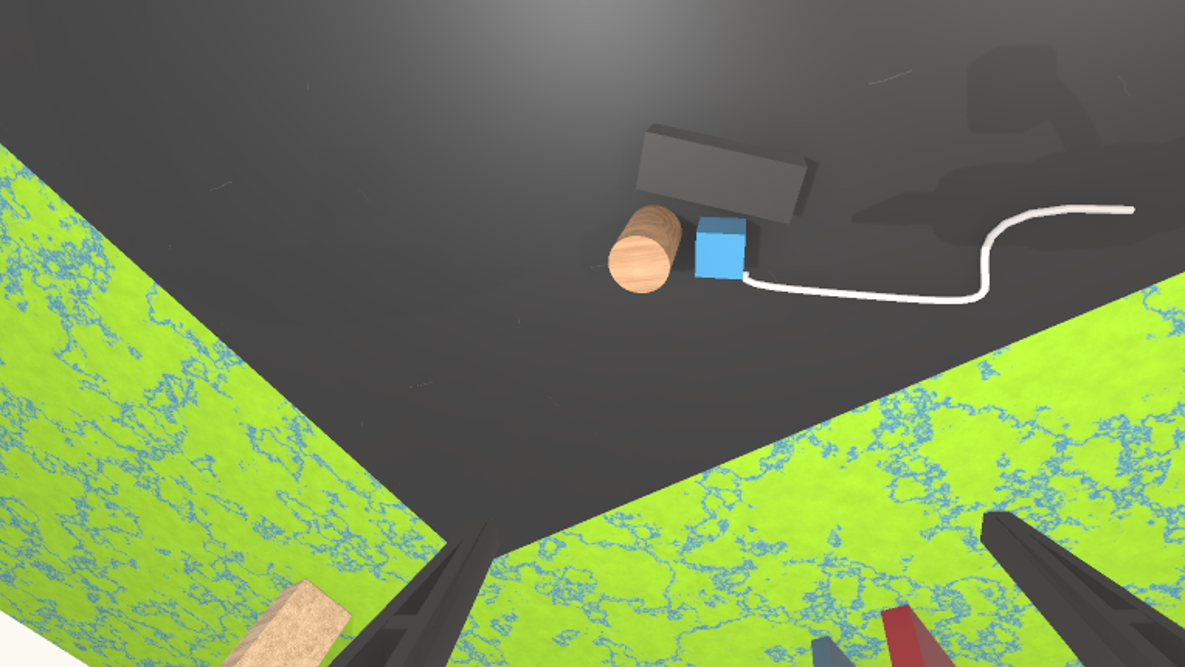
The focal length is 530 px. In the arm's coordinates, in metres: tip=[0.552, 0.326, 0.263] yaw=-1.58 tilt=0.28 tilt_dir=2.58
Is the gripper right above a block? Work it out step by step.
Block: pixel (720, 172)
Going straight down, the gripper lands at: (750, 140)
Error right in the image ≈ -0.018 m
Error up in the image ≈ -0.014 m
Image right, in the arm's axes = (cos(yaw), sin(yaw)) = (cos(-1.58), sin(-1.58)) = (-0.009, -1.000)
Image up, in the arm's axes = (-sin(yaw), cos(yaw)) = (1.000, -0.009)
Move = error right · image right + error up · image up = -0.018 · (-0.009, -1.000) + (-0.014) · (1.000, -0.009) = (-0.014, 0.018) m
Target = tip + move = (0.552, 0.326) + (-0.014, 0.018) = (0.538, 0.344) m
Distance to move = √((-0.014)² + 0.018²) = 0.023 m
Lined up (within 0.02 m)? 0.023 ≥ 0.02, so no
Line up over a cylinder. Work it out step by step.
Cylinder: pixel (646, 250)
Going straight down, the gripper lands at: (750, 140)
Error right in the image ≈ -0.063 m
Error up in the image ≈ -0.057 m
Image right, in the arm's axes = (cos(yaw), sin(yaw)) = (cos(-1.58), sin(-1.58)) = (-0.009, -1.000)
Image up, in the arm's axes = (-sin(yaw), cos(yaw)) = (1.000, -0.009)
Move = error right · image right + error up · image up = -0.063 · (-0.009, -1.000) + (-0.057) · (1.000, -0.009) = (-0.056, 0.064) m
Target = tip + move = (0.552, 0.326) + (-0.056, 0.064) = (0.496, 0.390) m
Distance to move = √((-0.056)² + 0.064²) = 0.085 m
Lined up before moving (within 0.02 m)? 0.085 ≥ 0.02, so no
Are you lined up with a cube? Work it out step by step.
Cube: pixel (720, 247)
Going straight down, the gripper lands at: (750, 140)
Error right in the image ≈ -0.017 m
Error up in the image ≈ -0.065 m
Image right, in the arm's axes = (cos(yaw), sin(yaw)) = (cos(-1.58), sin(-1.58)) = (-0.009, -1.000)
Image up, in the arm's axes = (-sin(yaw), cos(yaw)) = (1.000, -0.009)
Move = error right · image right + error up · image up = -0.017 · (-0.009, -1.000) + (-0.065) · (1.000, -0.009) = (-0.065, 0.018) m
Target = tip + move = (0.552, 0.326) + (-0.065, 0.018) = (0.487, 0.344) m
Distance to move = √((-0.065)² + 0.018²) = 0.067 m
Lined up (within 0.02 m)? 0.067 ≥ 0.02, so no
